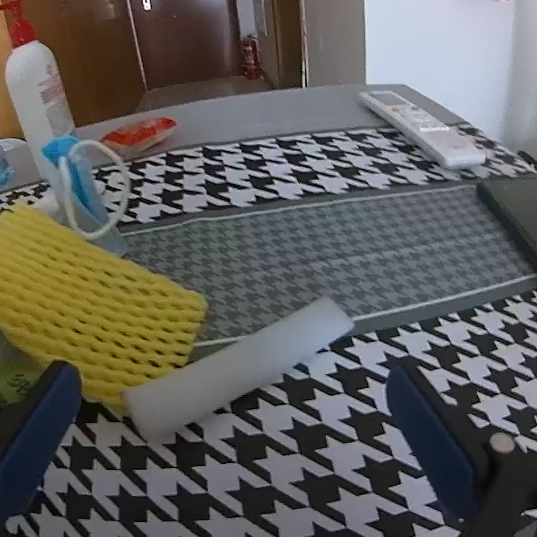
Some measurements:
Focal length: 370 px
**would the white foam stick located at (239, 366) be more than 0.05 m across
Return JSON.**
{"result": false}

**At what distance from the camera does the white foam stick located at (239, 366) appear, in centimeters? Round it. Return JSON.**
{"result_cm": 15}

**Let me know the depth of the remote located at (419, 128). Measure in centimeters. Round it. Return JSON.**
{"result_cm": 30}

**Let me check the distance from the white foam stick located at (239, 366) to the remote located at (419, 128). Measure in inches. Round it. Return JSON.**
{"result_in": 11}

